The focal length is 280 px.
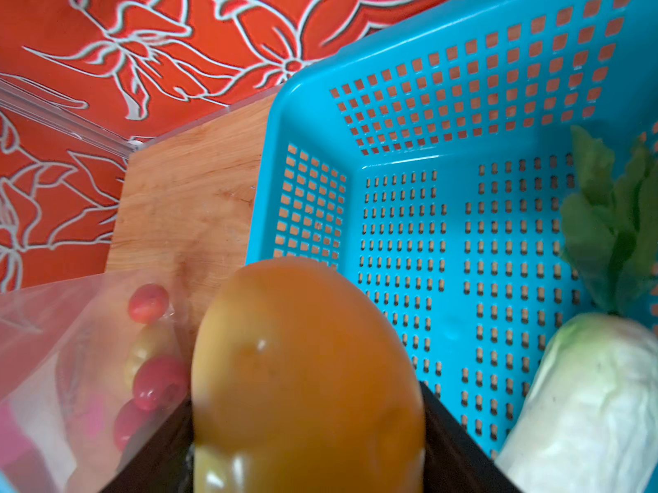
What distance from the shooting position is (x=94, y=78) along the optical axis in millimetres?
435

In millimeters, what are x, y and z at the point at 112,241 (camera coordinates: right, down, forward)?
(-479, -11, 579)

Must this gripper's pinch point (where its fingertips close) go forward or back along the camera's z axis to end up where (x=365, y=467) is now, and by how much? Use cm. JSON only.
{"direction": "back", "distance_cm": 3.2}

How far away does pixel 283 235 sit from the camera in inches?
8.83

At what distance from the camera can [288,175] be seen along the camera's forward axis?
261 mm

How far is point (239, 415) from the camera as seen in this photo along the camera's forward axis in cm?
6.5

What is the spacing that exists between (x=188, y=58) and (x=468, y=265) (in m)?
0.445

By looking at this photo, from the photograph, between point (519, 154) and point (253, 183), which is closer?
point (519, 154)

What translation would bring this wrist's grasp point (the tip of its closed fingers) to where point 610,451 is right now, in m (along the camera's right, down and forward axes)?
(0.141, 0.044, 0.050)

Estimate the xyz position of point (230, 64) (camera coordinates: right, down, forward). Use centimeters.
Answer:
(-14.6, -25.1, 39.0)

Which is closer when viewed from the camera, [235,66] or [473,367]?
[473,367]

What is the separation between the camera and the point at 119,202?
0.641 meters

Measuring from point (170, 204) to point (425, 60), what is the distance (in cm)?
46.5

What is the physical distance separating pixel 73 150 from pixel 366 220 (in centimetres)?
68.3

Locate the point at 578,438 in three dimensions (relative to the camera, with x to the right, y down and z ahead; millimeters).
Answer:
(125, 90, 151)

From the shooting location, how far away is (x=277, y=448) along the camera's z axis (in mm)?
62

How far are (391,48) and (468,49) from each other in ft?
0.153

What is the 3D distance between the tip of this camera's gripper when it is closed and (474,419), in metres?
0.175

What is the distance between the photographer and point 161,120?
53.9 cm

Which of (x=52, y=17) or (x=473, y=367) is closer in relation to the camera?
(x=473, y=367)

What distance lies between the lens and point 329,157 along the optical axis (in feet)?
0.869

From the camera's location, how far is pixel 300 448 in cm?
6.2

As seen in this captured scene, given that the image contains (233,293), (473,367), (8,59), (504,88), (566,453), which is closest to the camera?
(233,293)

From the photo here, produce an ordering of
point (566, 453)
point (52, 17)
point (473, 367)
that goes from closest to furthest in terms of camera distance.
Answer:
point (566, 453) → point (473, 367) → point (52, 17)

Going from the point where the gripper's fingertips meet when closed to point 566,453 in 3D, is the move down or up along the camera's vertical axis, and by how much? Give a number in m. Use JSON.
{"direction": "down", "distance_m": 0.051}

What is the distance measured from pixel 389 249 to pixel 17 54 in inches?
24.84

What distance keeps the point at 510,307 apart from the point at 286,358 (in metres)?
0.205
